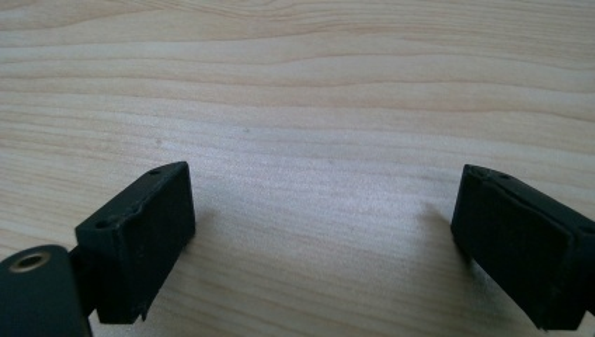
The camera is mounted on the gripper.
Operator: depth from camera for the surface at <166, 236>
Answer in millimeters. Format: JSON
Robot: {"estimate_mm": 74}
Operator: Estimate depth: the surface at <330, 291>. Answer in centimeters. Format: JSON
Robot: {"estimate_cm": 9.1}
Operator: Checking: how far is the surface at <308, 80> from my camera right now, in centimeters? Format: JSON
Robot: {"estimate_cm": 12.7}
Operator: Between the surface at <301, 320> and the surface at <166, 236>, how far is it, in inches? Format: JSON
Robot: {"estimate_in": 1.8}
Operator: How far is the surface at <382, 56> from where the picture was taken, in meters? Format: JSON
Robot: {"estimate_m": 0.134}
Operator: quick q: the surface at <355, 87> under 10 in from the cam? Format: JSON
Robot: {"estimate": true}
